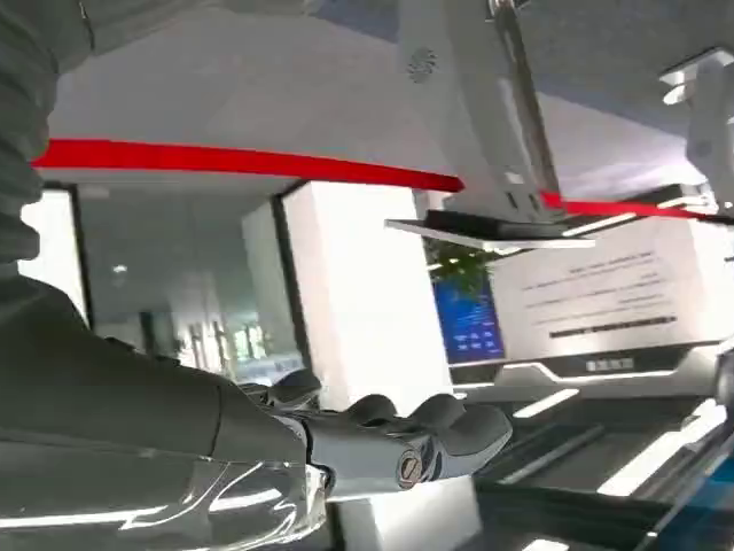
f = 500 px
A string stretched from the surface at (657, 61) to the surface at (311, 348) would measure 8.7 ft.
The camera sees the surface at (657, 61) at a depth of 8.8 ft.
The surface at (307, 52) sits 6.8 ft from the camera.
